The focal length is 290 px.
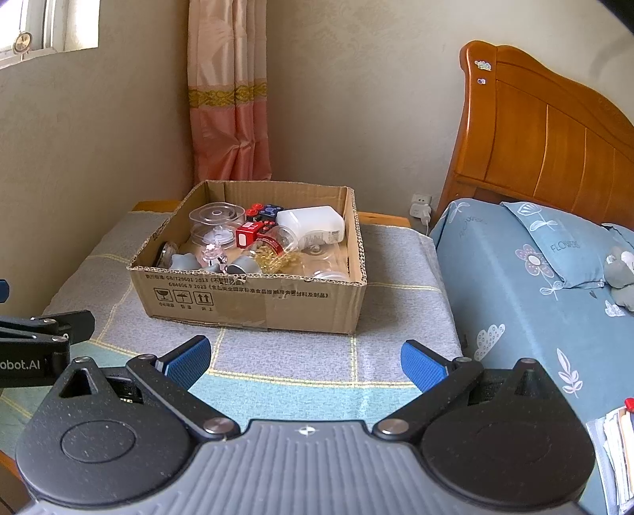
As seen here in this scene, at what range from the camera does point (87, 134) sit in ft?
1.316

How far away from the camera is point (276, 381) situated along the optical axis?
27.6cm

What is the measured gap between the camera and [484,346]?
2.088 feet

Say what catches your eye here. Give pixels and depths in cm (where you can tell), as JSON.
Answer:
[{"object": "clear round lidded container", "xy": [216, 222]}, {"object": "red block", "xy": [248, 234], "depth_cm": 39.5}, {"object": "wooden headboard", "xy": [536, 130], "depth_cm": 81.7}, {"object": "wall plug", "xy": [420, 206], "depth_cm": 121.0}, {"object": "cardboard box", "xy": [254, 305], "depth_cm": 29.8}, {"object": "white plastic box", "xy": [313, 226], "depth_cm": 41.0}]

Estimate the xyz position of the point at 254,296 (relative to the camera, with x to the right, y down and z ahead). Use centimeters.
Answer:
(-6.3, 3.9, 29.0)

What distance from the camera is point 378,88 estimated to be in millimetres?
970

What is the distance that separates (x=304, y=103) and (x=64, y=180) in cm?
88.5

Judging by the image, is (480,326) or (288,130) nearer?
(480,326)

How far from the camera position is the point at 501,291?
24.34 inches

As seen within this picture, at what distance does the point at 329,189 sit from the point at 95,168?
0.467 m

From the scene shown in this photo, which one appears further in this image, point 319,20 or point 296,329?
point 319,20

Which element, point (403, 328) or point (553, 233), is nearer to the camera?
point (403, 328)

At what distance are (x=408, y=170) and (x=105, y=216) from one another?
1.079m

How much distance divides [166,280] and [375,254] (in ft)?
1.014

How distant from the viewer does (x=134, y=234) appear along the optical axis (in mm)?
450

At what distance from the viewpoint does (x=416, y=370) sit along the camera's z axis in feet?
0.367

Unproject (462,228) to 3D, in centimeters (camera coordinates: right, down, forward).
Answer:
(47.2, -9.8, 87.5)

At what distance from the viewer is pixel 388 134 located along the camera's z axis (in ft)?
3.515
